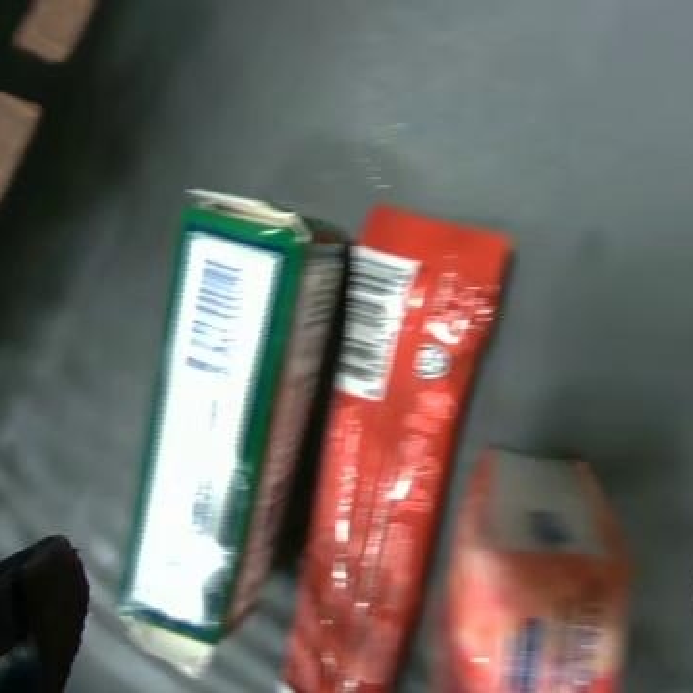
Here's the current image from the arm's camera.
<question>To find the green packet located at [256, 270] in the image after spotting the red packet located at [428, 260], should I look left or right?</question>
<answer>Left.</answer>
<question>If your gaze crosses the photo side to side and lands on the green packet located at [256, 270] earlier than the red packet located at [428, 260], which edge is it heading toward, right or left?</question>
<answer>Right.</answer>
